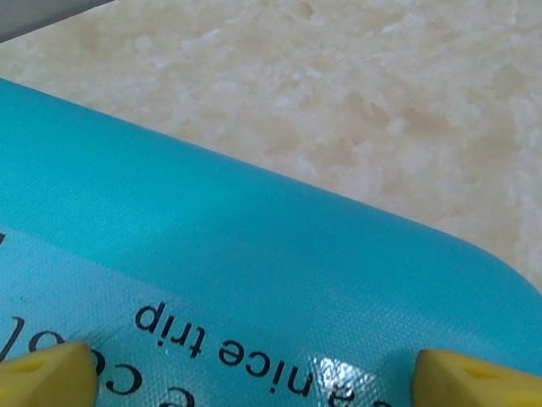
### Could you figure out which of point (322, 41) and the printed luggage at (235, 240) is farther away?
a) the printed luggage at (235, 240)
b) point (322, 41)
b

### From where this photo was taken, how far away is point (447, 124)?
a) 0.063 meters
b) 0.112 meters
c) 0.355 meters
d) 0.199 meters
c

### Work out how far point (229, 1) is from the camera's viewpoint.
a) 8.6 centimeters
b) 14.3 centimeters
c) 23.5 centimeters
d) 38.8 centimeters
d

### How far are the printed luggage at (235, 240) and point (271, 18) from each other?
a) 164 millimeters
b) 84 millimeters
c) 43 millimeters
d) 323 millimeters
d

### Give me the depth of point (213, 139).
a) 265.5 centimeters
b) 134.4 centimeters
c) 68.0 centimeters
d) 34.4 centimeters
d

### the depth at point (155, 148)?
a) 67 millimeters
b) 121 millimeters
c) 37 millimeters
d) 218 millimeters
b

